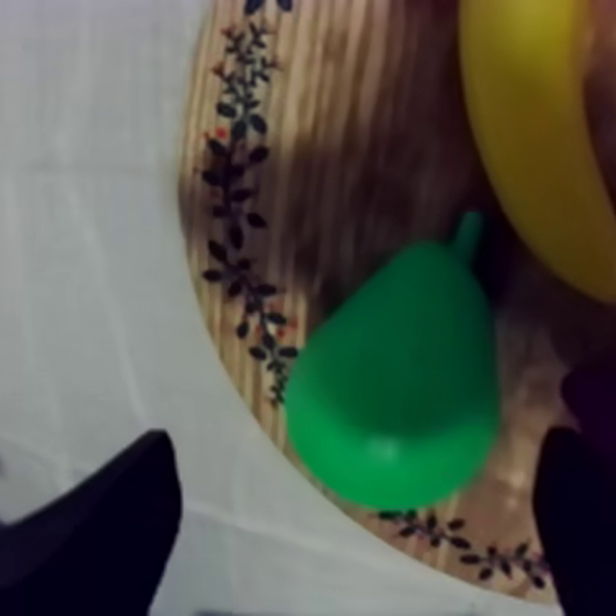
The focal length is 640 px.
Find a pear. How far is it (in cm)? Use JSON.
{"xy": [395, 385], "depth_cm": 17.3}
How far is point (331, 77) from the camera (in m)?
0.19
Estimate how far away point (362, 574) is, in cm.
28.7
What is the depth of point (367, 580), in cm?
28.8
